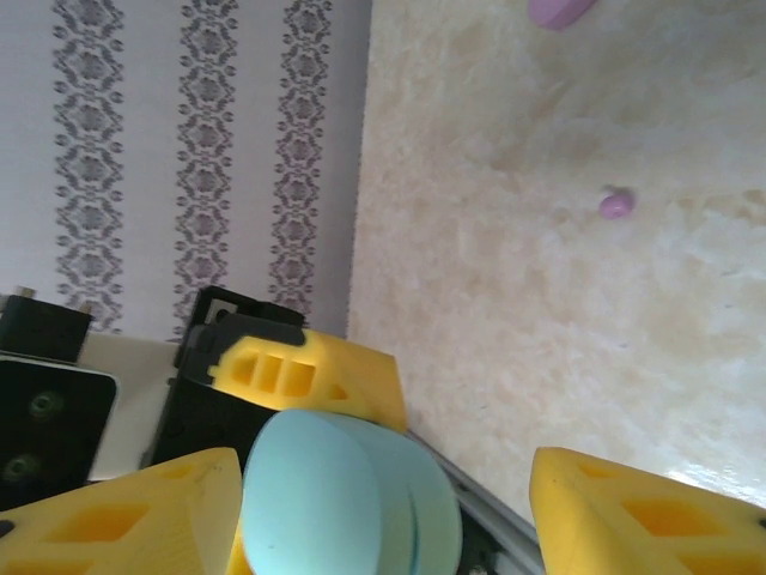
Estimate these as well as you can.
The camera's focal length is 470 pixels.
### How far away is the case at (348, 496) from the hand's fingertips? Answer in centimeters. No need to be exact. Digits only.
1

